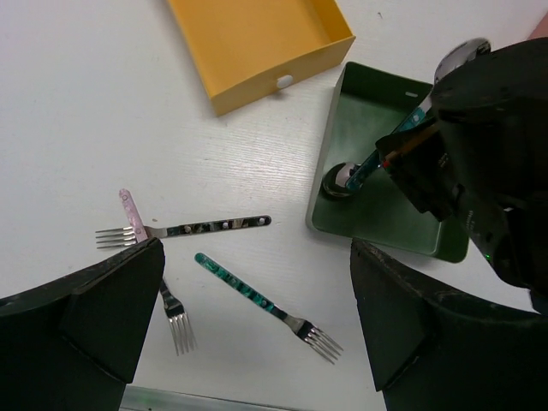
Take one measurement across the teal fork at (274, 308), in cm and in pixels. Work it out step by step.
Physical size ~ 21.7 cm
Opposite edges: (201, 252), (338, 356)
Size in the image = sqrt((338 - 201)**2 + (356 - 252)**2) = 172 px
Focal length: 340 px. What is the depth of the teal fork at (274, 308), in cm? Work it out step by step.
Distance from the camera = focal length * physical size / size in the image = 340 * 21.7 / 172 = 42.9 cm
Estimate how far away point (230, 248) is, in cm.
42.8
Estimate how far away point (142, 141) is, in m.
0.43
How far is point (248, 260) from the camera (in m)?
0.43
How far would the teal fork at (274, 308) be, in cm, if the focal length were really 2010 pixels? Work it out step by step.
Distance from the camera = focal length * physical size / size in the image = 2010 * 21.7 / 172 = 253.6 cm
